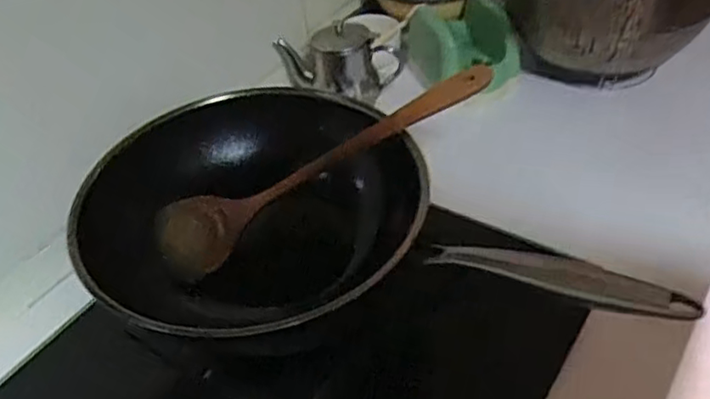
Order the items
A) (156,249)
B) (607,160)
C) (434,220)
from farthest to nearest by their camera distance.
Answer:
(607,160) → (434,220) → (156,249)

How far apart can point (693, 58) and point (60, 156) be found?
1.069m

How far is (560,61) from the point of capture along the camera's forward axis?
88.2cm

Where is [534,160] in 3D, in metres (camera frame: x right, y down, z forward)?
(0.306, -0.067, 1.078)

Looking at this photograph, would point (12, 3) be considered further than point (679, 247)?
No

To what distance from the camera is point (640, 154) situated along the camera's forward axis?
1.175 meters

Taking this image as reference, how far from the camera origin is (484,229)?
714 mm

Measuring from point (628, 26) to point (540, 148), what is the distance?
12.88 inches

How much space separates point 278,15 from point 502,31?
0.340 m

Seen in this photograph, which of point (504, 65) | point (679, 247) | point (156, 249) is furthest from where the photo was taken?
point (679, 247)

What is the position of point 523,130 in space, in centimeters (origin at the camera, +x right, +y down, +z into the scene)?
(26.4, -10.9, 99.3)

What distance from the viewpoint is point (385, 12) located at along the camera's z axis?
1.022 metres

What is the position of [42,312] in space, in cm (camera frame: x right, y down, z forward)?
(-34.7, 12.6, 70.1)

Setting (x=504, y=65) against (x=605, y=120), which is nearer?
(x=504, y=65)

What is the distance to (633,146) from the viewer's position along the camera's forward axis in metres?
1.153

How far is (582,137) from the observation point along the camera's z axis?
43.60 inches

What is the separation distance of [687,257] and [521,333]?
3.132ft

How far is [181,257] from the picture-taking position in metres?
0.614

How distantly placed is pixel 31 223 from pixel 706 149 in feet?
4.080

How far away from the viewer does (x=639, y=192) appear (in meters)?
1.258

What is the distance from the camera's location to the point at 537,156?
42.07 inches

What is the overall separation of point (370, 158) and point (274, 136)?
0.137 meters

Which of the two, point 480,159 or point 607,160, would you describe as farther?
point 607,160
